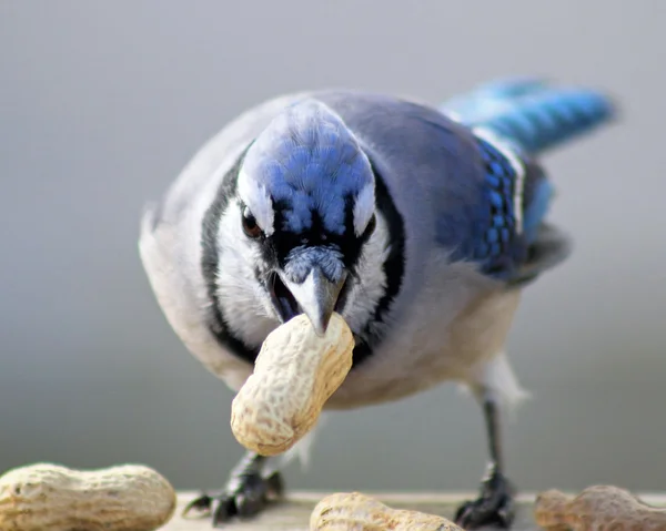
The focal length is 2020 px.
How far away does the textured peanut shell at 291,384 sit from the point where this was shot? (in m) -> It's roughly 0.437 m from the lens.
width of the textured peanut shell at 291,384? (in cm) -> Something like 1.8 cm.
